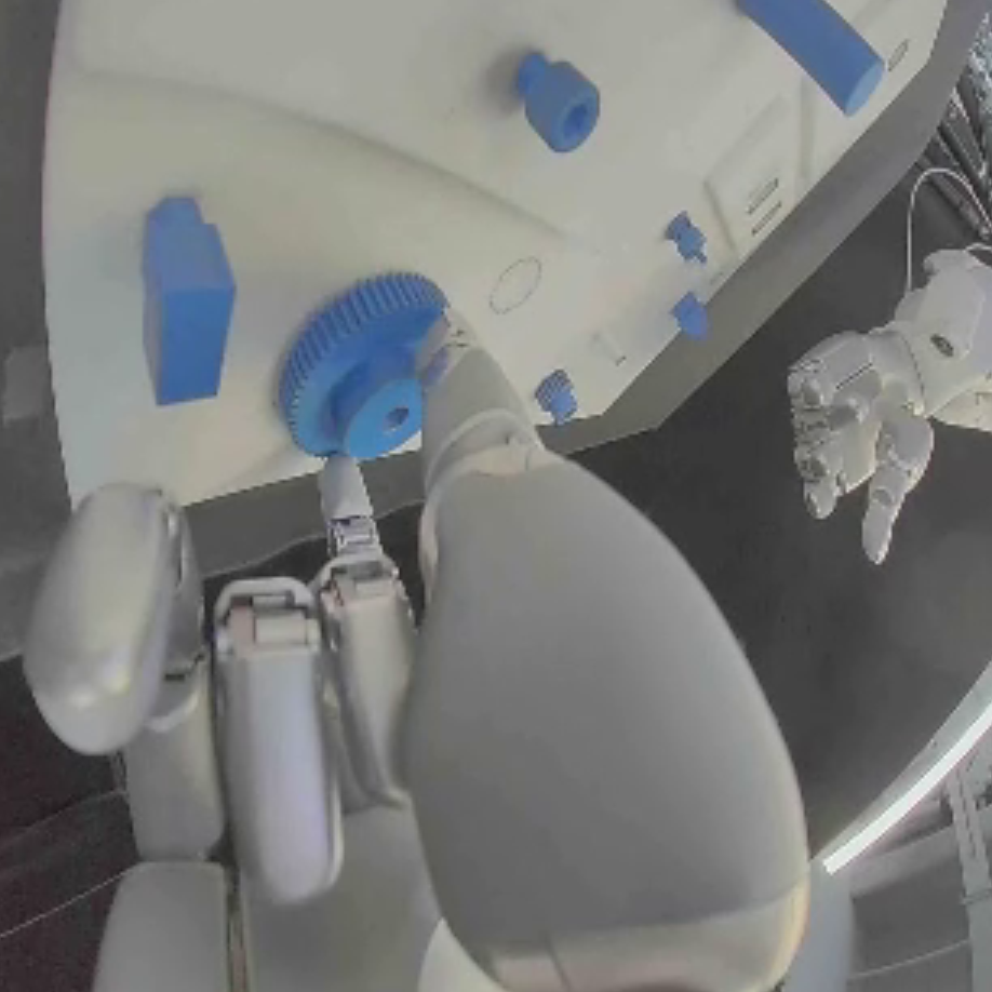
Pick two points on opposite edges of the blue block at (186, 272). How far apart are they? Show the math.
Actual size ≈ 3.2 cm
Endpoints: (182, 195), (195, 399)
Apparent size = √((195 − 182)² + (399 − 195)²) = 204 px
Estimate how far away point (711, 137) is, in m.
0.135
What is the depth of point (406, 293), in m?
0.112
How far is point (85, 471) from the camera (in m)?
0.092
